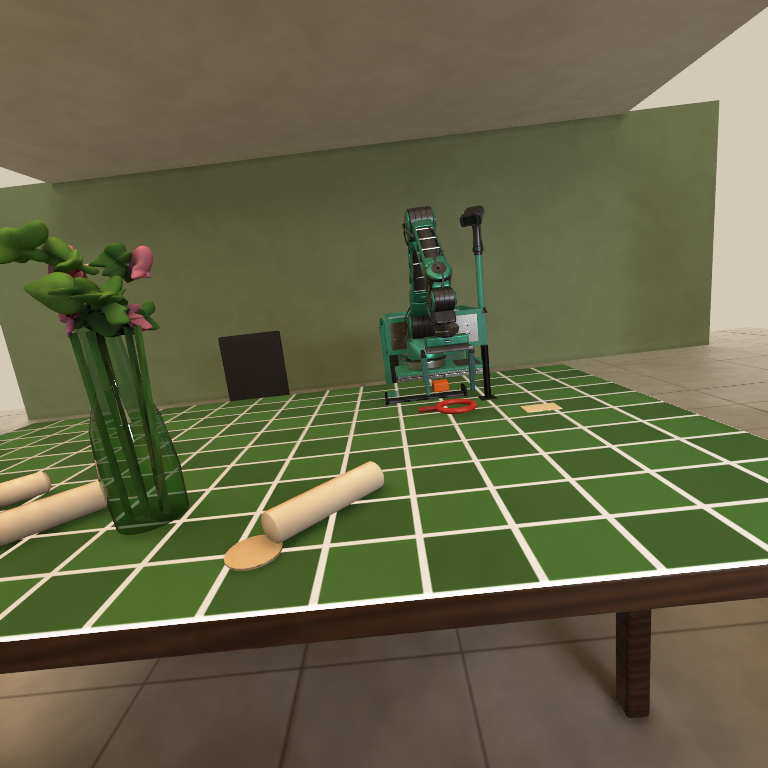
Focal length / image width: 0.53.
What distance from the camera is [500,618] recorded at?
478 mm

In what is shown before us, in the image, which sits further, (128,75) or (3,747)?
(128,75)

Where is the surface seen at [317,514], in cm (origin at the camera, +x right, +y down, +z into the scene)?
(-10.0, 19.6, 63.6)

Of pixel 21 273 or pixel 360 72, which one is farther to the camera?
pixel 21 273

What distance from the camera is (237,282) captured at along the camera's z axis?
5.41 m

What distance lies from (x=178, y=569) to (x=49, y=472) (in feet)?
2.37

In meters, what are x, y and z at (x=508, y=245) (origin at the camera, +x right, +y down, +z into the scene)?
(1.569, -1.745, 5.327)

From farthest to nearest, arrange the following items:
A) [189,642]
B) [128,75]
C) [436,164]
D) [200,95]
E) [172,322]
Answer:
1. [172,322]
2. [436,164]
3. [200,95]
4. [128,75]
5. [189,642]

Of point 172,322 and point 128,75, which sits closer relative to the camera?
point 128,75

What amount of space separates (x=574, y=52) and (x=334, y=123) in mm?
2264

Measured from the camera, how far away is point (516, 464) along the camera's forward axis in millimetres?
785

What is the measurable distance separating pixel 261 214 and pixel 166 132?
1315 mm

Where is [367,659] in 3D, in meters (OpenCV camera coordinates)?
(-0.052, 0.863, 1.325)

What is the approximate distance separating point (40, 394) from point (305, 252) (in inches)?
160.28

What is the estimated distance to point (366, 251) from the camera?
5.33m

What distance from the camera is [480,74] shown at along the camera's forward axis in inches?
145.84

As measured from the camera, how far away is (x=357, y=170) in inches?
202.53

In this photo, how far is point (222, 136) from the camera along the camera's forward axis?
437.3 cm

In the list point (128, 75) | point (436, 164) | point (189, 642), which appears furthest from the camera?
point (436, 164)

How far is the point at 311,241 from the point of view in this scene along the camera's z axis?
530.9 centimetres

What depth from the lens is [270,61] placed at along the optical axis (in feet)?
10.33

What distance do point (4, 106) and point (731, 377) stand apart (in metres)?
6.63

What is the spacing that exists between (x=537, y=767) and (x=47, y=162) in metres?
6.23
